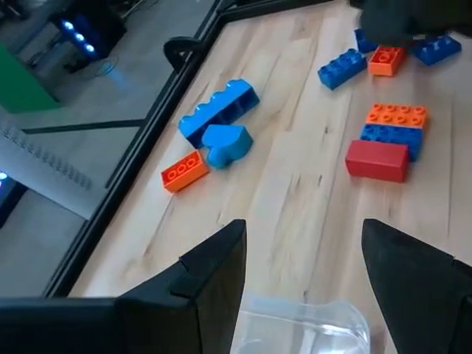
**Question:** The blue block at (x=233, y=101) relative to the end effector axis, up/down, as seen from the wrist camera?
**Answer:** Up 0.2 centimetres

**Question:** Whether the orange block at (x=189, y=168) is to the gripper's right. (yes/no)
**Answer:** No

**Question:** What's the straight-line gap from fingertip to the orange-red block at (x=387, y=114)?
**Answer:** Around 30.6 centimetres

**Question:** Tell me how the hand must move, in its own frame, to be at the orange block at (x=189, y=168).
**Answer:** Left 13.2 centimetres; down 8.4 centimetres; forward 33.4 centimetres

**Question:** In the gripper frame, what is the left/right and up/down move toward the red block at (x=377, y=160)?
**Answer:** Right 9.6 centimetres; down 4.0 centimetres

